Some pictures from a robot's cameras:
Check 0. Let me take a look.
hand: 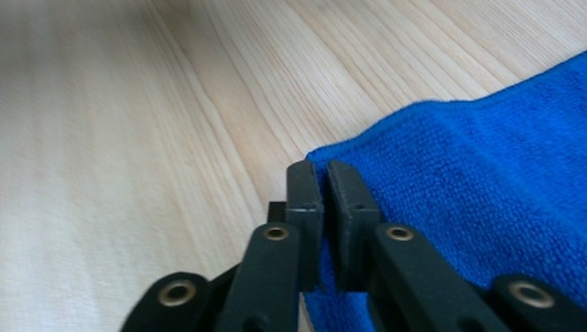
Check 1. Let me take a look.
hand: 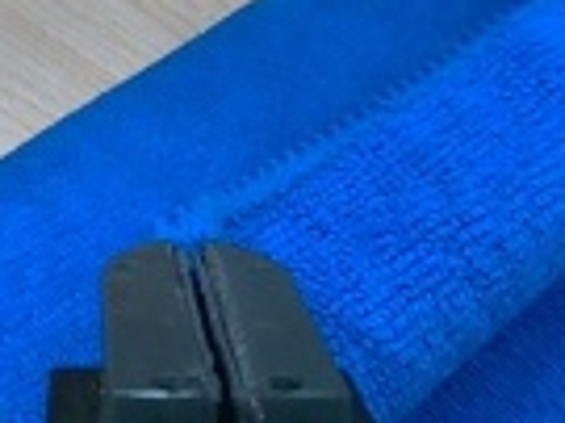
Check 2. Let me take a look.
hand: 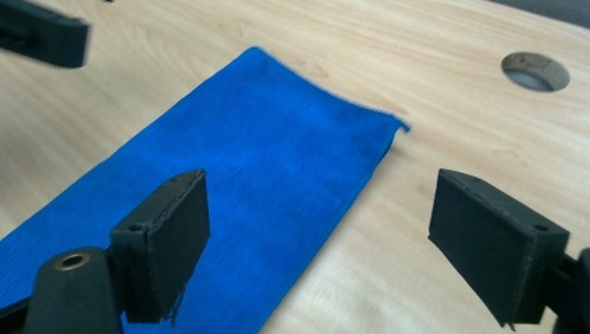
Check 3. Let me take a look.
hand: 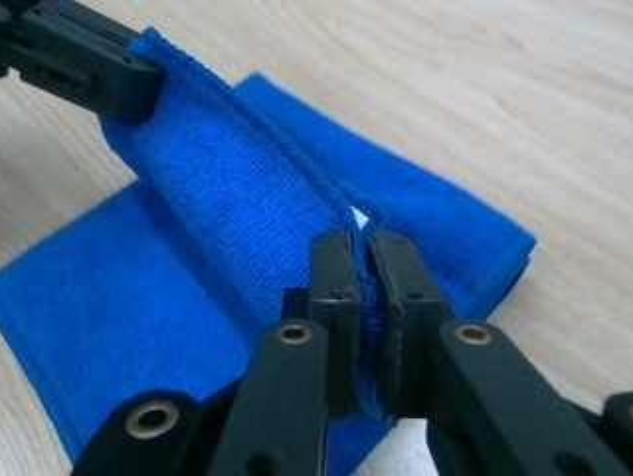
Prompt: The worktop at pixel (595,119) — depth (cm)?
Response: Somewhere near 20.9cm.

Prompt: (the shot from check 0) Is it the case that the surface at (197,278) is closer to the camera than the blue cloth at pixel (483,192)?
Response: yep

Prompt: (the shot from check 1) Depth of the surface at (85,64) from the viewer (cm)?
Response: Close to 20.9cm.

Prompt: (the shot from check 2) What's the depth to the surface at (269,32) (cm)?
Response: It's 29.0cm away.

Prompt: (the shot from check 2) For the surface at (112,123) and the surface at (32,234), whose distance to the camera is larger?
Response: The surface at (112,123) is deeper.

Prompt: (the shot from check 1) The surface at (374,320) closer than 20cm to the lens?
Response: yep

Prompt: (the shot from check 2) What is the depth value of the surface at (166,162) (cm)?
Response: I'd estimate 20.5cm.

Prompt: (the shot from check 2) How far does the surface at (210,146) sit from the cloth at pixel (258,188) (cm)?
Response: I'd say 4.9cm.

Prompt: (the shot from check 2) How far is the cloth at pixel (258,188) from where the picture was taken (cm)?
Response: 19.3cm from the camera.

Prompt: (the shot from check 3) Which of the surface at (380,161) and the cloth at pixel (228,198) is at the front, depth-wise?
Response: The cloth at pixel (228,198), by the look of it.

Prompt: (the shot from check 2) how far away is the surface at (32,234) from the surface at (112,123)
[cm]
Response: That's roughly 9.6cm.

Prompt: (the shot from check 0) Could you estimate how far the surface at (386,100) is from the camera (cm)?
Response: Its depth is about 14.2cm.

